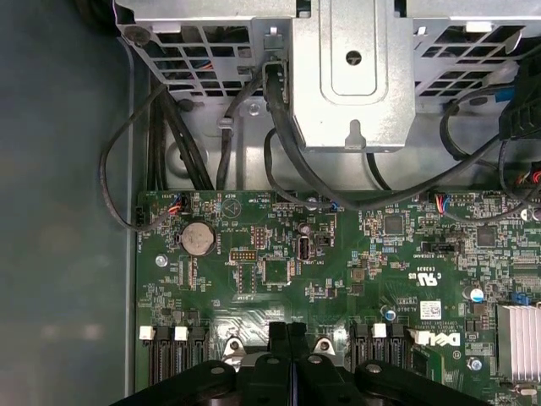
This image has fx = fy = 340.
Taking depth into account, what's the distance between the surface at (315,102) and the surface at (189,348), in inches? About 6.3 in.
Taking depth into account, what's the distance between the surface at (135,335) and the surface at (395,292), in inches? About 6.5 in.
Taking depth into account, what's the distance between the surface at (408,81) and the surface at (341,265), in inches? About 4.6 in.
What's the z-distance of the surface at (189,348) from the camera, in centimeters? About 20.3 cm.
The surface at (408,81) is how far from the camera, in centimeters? About 13.2 cm.
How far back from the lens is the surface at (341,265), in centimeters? About 21.0 cm.
